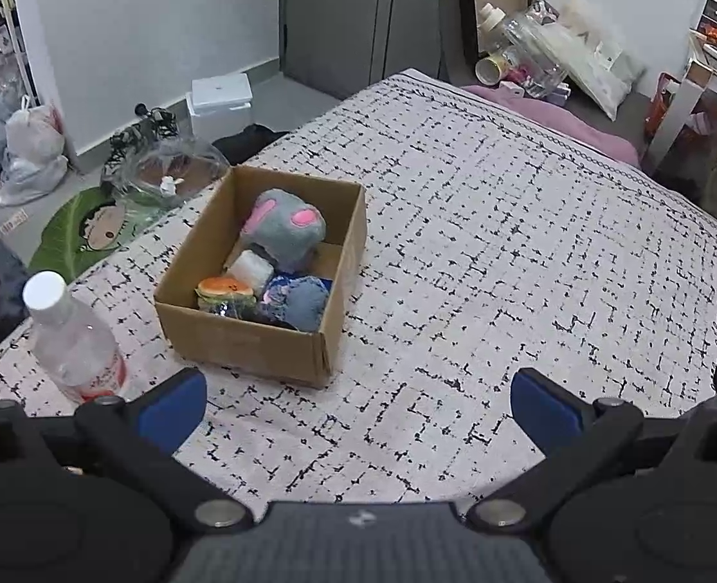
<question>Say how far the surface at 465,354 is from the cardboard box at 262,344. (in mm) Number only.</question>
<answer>199</answer>
